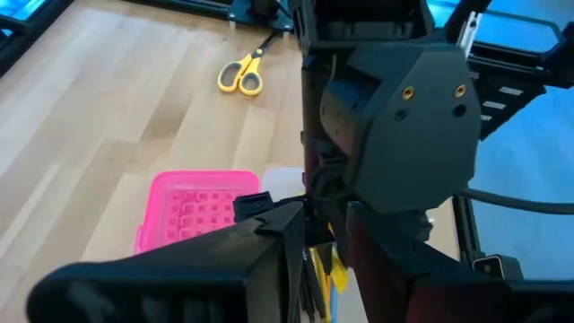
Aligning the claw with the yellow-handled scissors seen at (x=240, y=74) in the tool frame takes 96 millimetres left and 31 millimetres up.
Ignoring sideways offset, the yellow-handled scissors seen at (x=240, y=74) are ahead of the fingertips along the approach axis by 427 millimetres.
